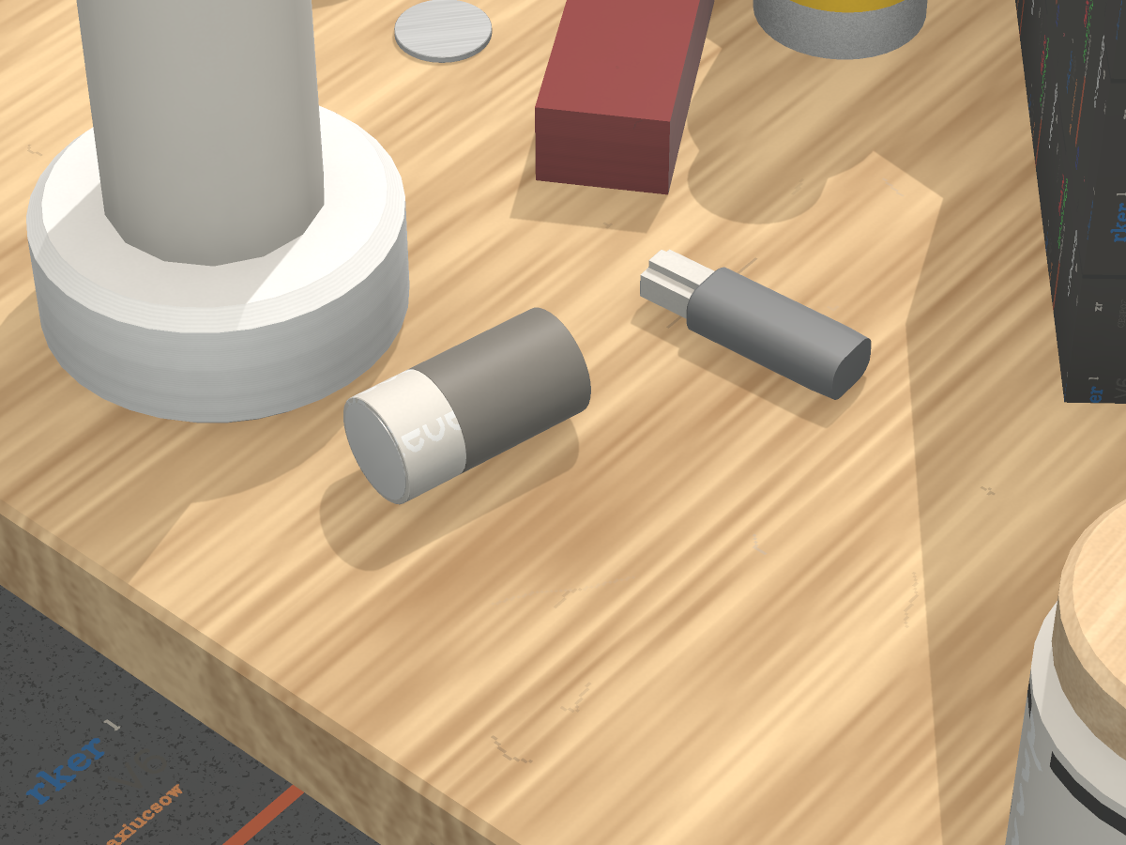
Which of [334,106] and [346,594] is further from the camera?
[334,106]

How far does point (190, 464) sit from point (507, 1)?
0.618 feet

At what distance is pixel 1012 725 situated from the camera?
65.5 cm

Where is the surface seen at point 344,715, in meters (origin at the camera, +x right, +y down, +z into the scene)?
(-0.045, 0.061, 0.657)

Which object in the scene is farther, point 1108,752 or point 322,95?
point 322,95

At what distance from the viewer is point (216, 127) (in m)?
0.682

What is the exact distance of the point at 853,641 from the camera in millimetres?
672

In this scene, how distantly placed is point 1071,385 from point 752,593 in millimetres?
96

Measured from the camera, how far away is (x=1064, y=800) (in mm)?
516

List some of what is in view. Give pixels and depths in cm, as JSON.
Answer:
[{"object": "coin", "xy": [443, 31], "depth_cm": 82.6}, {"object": "battery", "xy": [466, 405], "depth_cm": 69.2}]

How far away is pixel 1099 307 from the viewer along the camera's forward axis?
0.704m

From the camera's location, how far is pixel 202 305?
69.8 centimetres

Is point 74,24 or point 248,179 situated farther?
point 74,24

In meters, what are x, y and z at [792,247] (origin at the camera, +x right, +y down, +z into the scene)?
(0.055, -0.042, 0.766)

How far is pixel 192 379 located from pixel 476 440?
66 mm

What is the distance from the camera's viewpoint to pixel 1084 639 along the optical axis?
0.503m

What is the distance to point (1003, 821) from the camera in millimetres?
636

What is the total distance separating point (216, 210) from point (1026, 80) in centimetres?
22.8
